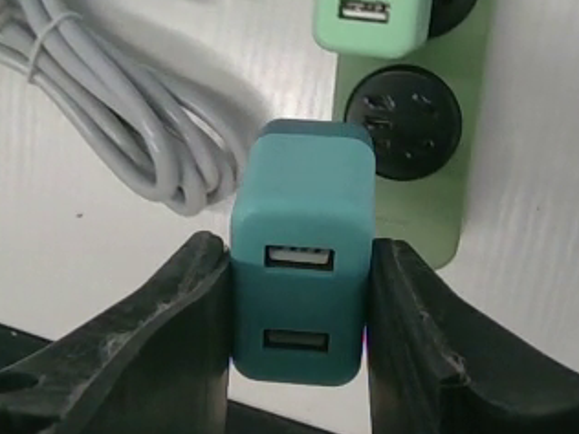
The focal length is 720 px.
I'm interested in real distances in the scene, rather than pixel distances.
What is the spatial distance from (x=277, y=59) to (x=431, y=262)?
91 millimetres

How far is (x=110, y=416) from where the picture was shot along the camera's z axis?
2.48 inches

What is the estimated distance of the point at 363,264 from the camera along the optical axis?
127mm

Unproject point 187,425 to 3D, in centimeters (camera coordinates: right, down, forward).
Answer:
(-1.4, 2.8, 10.1)

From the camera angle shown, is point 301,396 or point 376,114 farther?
point 301,396

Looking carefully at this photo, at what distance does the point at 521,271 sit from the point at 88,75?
0.166 meters

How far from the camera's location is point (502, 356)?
8.4 cm

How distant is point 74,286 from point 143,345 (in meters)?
0.243

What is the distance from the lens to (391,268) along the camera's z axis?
121mm

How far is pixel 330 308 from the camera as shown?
0.426 ft

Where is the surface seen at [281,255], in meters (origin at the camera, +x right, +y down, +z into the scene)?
(-0.001, 0.007, 0.129)

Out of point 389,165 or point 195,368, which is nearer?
point 195,368

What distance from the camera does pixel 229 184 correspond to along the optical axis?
0.860 ft

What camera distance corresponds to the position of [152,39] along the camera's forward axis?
268 mm

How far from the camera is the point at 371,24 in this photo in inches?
6.74

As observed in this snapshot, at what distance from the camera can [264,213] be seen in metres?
0.125

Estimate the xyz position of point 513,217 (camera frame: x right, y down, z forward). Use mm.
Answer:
(79, 0, 250)

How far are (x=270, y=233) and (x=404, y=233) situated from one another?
0.115 meters

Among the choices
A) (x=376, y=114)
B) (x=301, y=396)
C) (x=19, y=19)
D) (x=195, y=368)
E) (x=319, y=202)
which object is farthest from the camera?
(x=301, y=396)

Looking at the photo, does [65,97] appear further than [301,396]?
No

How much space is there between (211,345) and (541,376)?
5.9 cm

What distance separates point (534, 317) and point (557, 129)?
0.228ft

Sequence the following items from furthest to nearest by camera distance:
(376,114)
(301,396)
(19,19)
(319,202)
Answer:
(301,396), (19,19), (376,114), (319,202)
